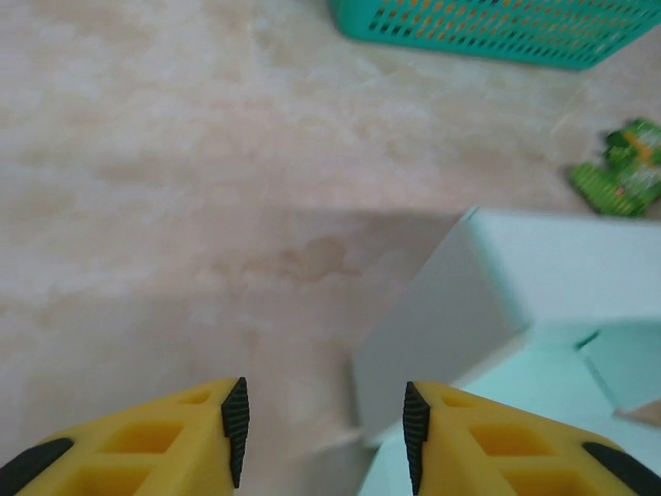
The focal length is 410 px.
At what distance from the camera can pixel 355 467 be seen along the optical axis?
0.575ft

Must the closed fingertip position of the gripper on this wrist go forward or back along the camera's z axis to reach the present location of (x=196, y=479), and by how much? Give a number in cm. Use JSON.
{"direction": "back", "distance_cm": 3.3}

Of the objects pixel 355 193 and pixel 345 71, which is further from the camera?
pixel 345 71

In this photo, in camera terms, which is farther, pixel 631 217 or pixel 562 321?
pixel 631 217

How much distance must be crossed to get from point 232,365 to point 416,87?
0.851ft

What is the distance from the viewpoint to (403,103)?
31.0 centimetres

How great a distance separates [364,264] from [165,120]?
144 mm

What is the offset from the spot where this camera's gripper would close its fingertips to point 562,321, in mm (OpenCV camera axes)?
(59, -17, 7)

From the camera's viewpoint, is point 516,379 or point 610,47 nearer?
point 516,379

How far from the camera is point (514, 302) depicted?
10.2cm

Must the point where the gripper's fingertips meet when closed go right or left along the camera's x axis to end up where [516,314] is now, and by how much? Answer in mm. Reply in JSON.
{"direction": "right", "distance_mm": 47}

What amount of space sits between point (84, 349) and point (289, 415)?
92 mm

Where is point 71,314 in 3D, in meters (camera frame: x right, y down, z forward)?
(-0.109, 0.027, 0.174)

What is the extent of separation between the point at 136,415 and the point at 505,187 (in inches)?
11.35

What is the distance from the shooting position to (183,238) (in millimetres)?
206

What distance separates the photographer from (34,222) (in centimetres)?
18.9

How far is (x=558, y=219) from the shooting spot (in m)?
0.125

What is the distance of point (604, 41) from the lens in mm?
370

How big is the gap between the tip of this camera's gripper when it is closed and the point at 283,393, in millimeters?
95

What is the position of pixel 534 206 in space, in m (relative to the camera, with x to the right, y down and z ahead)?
(0.153, -0.033, 0.293)

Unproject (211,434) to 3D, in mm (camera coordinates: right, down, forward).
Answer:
(-19, 30, 67)

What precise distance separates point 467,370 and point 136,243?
0.161m

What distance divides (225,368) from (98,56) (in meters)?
0.210

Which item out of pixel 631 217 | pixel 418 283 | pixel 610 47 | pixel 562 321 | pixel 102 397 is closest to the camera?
pixel 562 321

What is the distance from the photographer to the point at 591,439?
2.52 inches

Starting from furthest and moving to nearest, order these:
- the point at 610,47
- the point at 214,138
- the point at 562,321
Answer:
1. the point at 610,47
2. the point at 214,138
3. the point at 562,321

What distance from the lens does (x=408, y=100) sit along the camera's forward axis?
314mm
